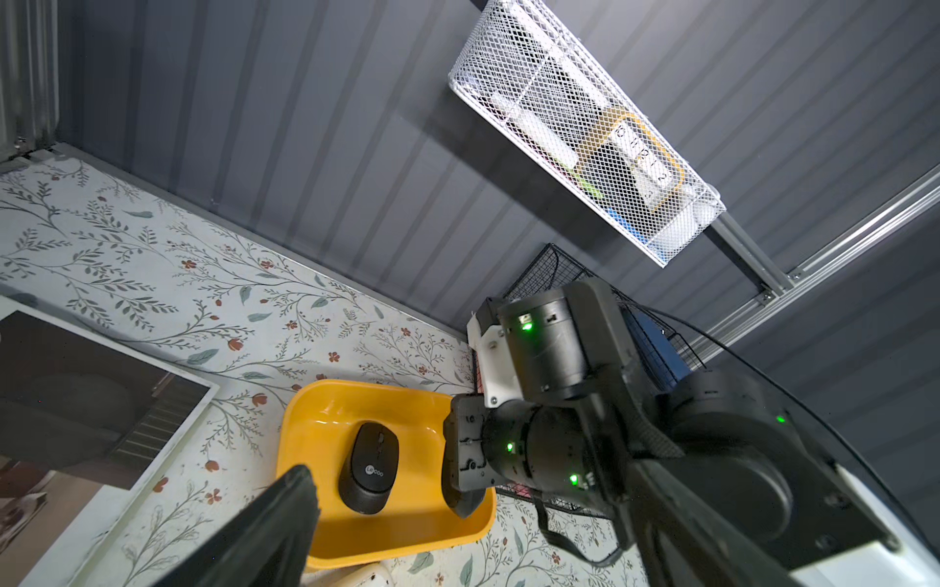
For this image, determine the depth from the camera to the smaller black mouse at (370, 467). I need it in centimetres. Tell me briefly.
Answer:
Close to 36.0 centimetres.
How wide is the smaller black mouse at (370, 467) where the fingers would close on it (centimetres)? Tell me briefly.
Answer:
5.7 centimetres or so.
